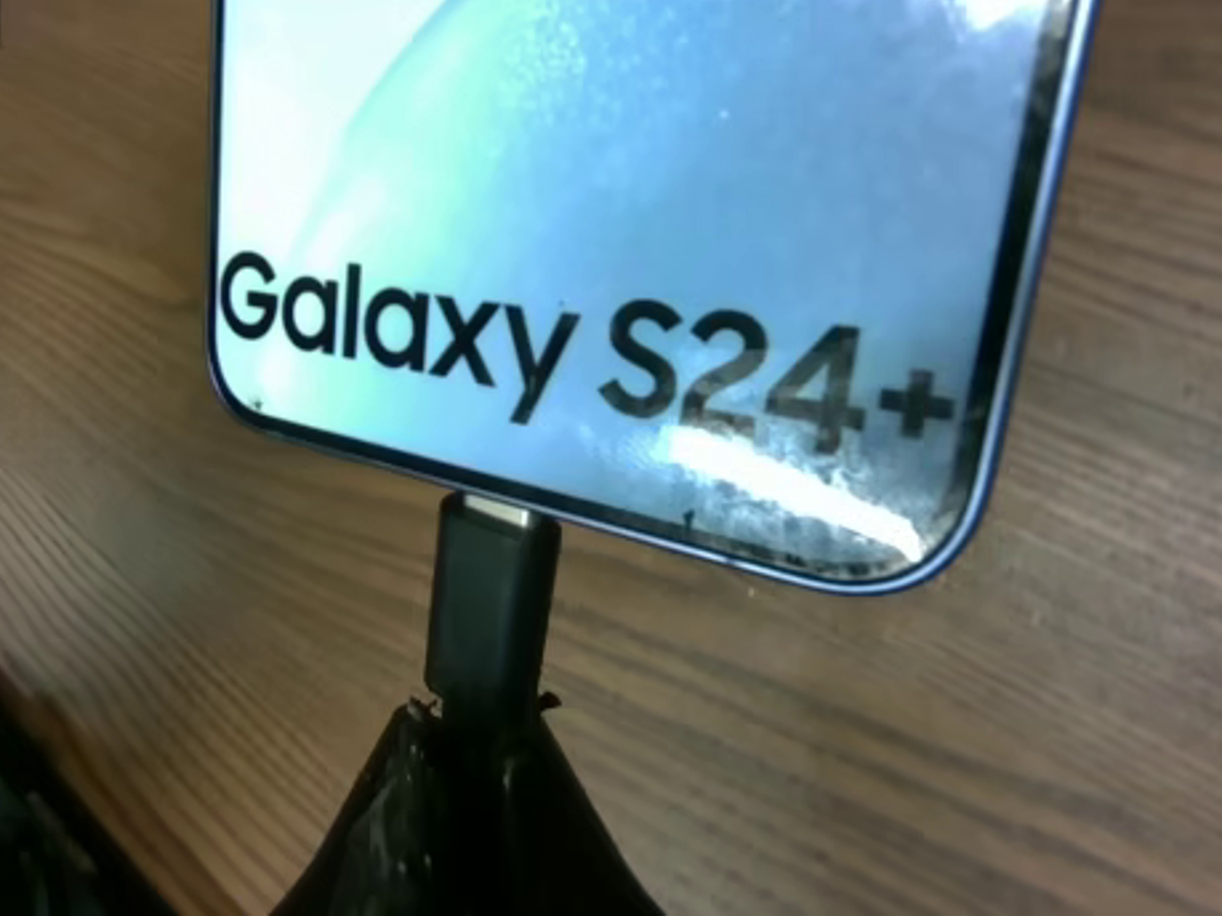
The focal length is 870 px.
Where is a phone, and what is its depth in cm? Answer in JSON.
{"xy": [637, 195], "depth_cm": 6.7}
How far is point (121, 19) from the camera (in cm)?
45.3
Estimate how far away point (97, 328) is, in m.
0.408
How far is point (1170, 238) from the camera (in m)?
0.214
